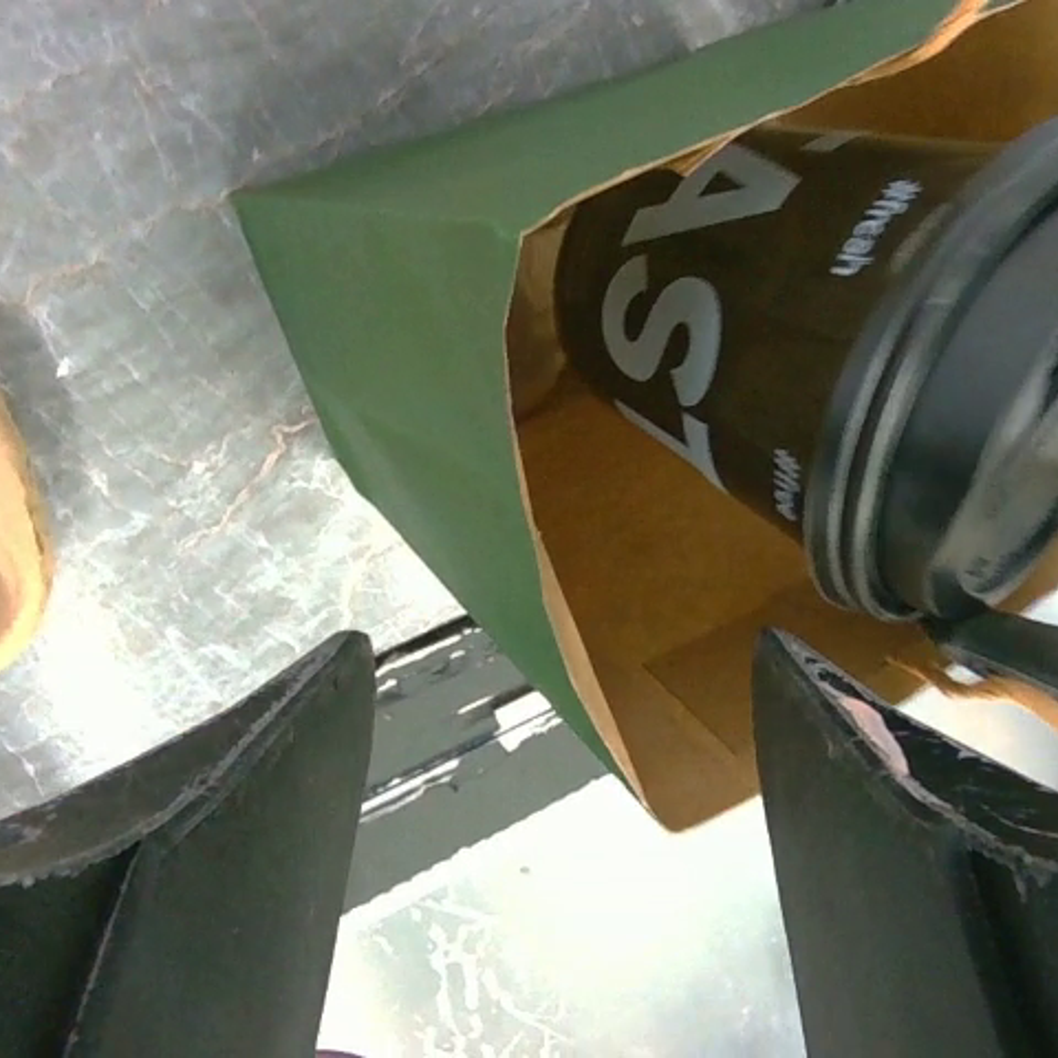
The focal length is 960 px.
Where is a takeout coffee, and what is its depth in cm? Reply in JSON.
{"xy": [862, 309], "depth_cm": 14.1}
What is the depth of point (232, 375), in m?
0.37
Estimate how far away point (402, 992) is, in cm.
49.2
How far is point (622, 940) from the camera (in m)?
0.55
